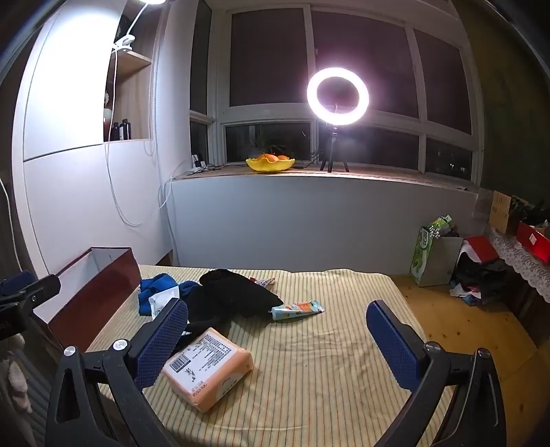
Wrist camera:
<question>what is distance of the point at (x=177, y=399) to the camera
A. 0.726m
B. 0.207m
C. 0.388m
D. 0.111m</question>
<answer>B. 0.207m</answer>
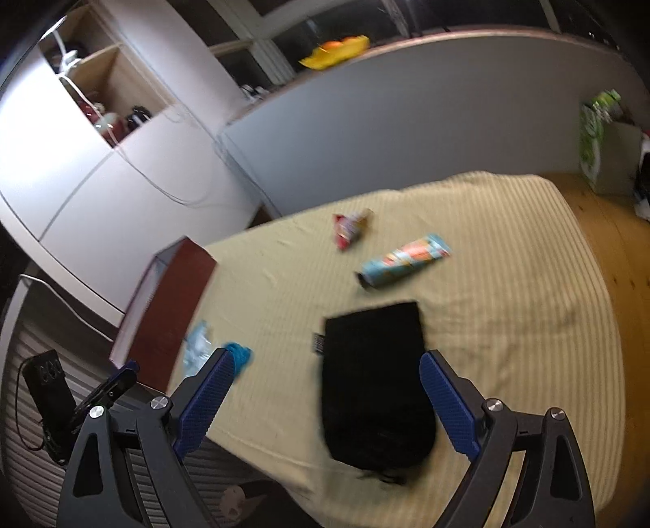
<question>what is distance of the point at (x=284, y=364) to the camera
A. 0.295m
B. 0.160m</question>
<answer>A. 0.295m</answer>
